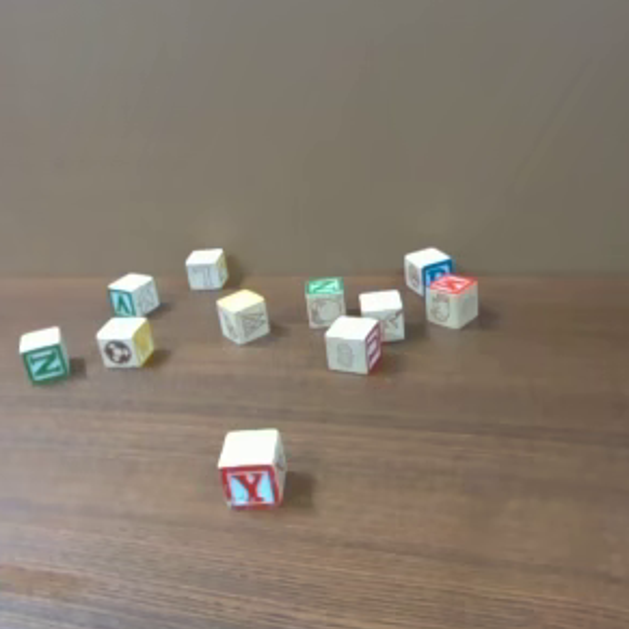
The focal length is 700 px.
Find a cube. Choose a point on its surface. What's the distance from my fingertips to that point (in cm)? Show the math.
Where the fingertips would meet: at (318, 550), depth: about 9.5 cm
Cube: at (251, 465), depth: about 37.5 cm
Forward = object depth - fingertip depth = 37.5 - 9.5 = 28.0 cm
Right of the fingertips: about -3.6 cm
Down from the fingertips: about 5.8 cm
Total distance = sqrt(forward^2 + right^2 + down^2) = sqrt(28.0^2 + (-3.6)^2 + 5.8^2) = 28.8 cm
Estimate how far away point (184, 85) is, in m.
0.624
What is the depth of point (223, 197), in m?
0.664
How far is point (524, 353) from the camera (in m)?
0.496
